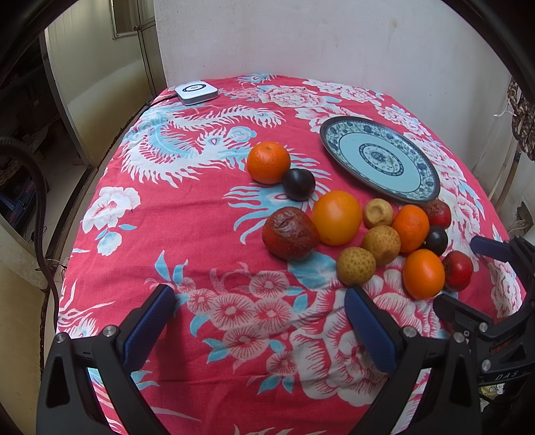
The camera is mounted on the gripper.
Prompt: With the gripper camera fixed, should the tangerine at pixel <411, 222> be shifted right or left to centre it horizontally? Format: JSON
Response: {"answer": "left"}

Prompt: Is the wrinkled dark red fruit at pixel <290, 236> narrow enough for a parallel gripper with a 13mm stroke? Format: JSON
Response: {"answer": false}

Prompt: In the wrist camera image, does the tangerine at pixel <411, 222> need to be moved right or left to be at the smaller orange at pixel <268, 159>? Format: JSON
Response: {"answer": "left"}

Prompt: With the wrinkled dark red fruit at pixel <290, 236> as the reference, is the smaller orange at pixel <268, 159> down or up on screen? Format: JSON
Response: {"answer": "up"}

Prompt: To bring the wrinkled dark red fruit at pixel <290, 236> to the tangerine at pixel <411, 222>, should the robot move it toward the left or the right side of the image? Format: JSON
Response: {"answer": "right"}

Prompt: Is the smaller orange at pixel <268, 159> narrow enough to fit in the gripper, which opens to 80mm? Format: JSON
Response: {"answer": true}

